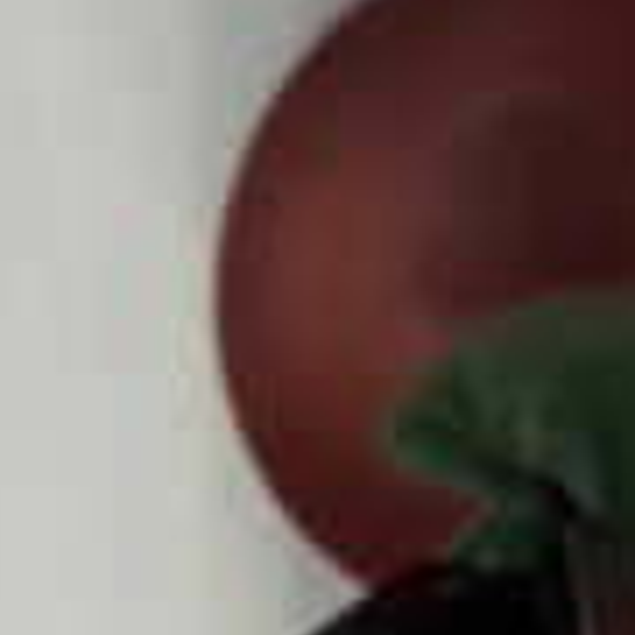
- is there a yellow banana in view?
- no, none visible
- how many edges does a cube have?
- 12 edges
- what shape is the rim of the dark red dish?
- Its rim is round.
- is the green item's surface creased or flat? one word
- creased
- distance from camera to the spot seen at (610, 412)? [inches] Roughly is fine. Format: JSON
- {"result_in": 5}
